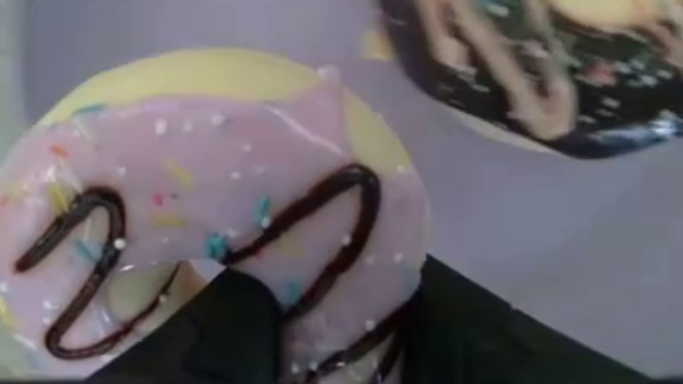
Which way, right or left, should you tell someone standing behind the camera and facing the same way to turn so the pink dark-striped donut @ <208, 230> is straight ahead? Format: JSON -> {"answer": "left"}
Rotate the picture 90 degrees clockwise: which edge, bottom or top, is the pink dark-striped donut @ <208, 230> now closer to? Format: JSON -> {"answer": "top"}
